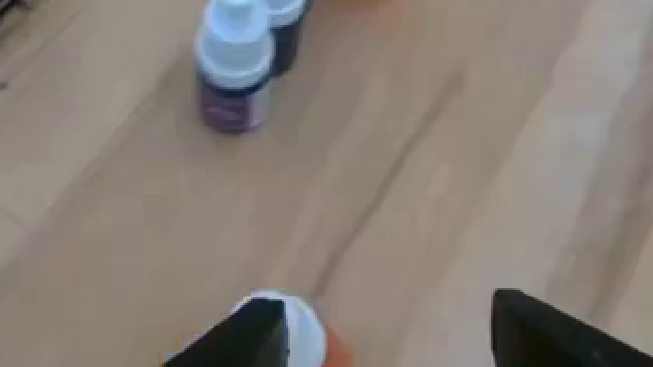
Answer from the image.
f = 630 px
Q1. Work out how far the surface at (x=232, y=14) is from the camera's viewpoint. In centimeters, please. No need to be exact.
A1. 13

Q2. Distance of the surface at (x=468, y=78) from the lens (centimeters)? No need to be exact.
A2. 19

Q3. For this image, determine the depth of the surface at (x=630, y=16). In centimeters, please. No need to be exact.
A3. 21

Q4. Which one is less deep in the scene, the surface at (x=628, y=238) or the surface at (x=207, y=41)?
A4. surface at (x=207, y=41)

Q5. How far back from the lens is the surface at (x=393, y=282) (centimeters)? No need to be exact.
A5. 16

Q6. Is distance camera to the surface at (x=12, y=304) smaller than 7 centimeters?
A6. no

